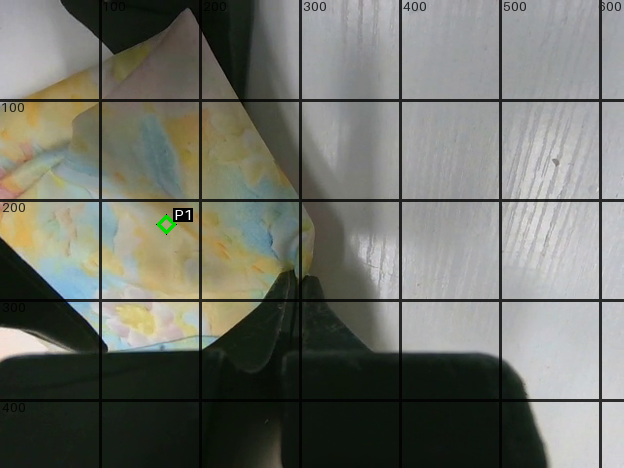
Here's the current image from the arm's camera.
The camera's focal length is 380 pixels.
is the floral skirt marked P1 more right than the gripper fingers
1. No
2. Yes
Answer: 1. No
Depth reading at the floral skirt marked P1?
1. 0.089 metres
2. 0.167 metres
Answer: 2. 0.167 metres
